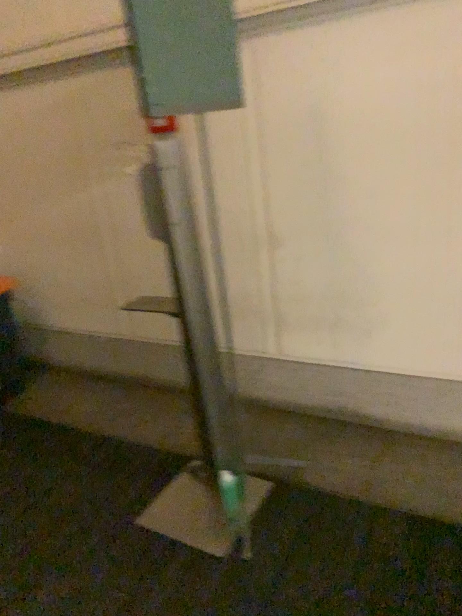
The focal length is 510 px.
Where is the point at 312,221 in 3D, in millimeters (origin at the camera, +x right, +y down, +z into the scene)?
(348, -335, 2125)

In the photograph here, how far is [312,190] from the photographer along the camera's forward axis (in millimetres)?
2076

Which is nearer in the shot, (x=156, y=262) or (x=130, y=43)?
(x=130, y=43)

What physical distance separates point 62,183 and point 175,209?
1465 millimetres

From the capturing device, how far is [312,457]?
2.14 metres

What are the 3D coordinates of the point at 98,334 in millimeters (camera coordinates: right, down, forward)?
(-798, 202, 3078)

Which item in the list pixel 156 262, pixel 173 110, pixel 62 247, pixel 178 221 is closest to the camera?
pixel 173 110

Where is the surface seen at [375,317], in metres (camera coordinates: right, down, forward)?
(0.61, 0.07, 2.13)

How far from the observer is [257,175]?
217 cm

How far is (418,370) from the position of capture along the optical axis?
6.95 feet

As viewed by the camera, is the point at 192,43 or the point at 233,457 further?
the point at 233,457

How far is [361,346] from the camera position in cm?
222

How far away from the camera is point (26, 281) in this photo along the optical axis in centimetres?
325

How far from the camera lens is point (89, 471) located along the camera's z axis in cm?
224

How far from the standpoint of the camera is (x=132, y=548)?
5.89ft

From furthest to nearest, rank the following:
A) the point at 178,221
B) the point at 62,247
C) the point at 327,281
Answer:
the point at 62,247
the point at 327,281
the point at 178,221

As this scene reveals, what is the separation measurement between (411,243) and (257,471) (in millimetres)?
1079

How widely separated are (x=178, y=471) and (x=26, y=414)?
109 cm

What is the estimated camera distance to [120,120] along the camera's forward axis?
7.97 ft

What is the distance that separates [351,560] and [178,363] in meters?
1.46

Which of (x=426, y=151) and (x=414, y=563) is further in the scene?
(x=426, y=151)

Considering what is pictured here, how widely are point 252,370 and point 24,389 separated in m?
1.44

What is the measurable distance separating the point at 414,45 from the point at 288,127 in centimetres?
53
